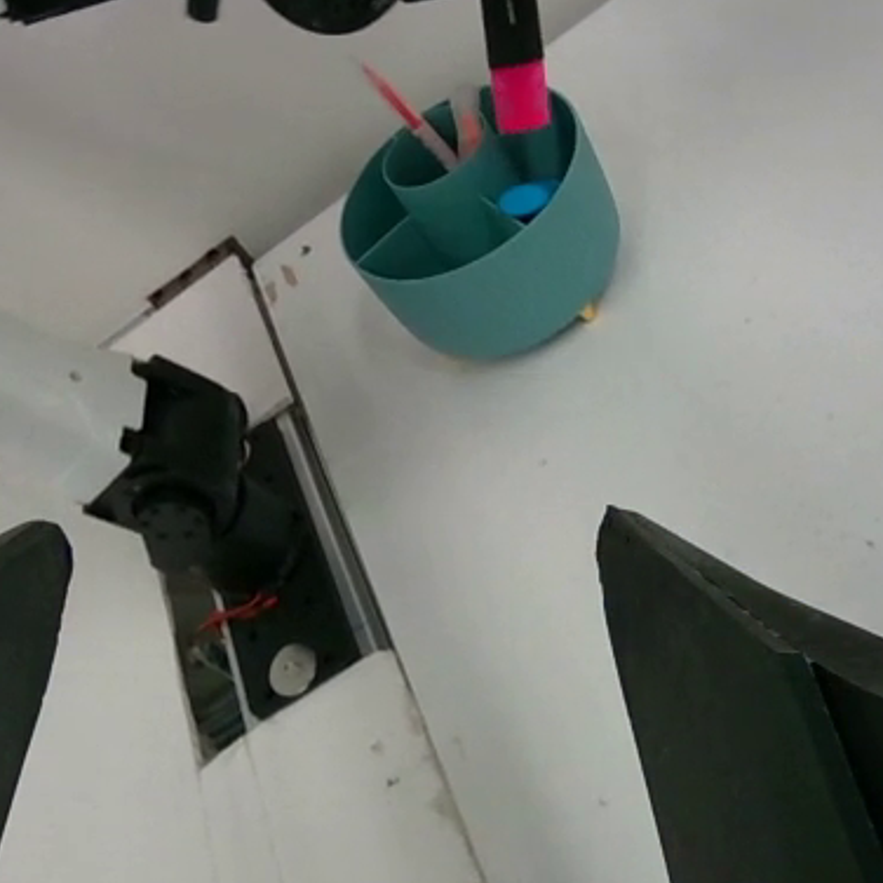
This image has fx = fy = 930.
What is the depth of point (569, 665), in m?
0.431
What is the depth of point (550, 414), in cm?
51.3
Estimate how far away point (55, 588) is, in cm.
14.4
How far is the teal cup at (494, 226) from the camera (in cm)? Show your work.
True span: about 13.7 cm
Endpoints: (369, 286), (602, 176)
Span in pixels = sqrt((602 - 369)^2 + (286 - 176)^2) = 258 px
Depth = focal length * true span / span in pixels = 930 * 13.7 / 258 = 49.4 cm
